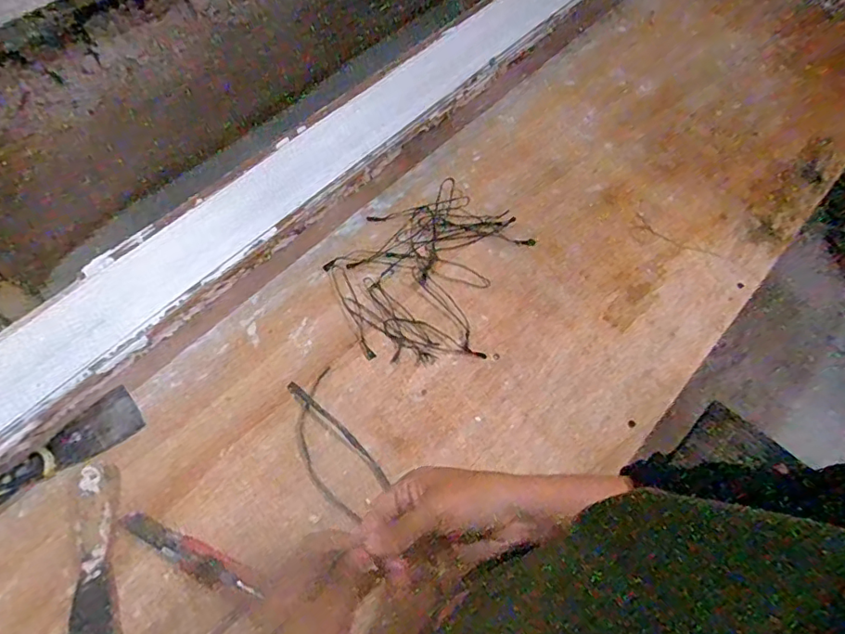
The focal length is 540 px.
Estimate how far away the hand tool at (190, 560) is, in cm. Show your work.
Edge pixels: (122, 518), (261, 596)
Actual span parallel to the image plane ≈ 14.8 cm
Span in pixels = √((261 − 122)² + (596 − 518)²) = 159 px
Depth = focal length × actual span ÷ span in pixels = 540 × 14.8 ÷ 159 = 50.3 cm
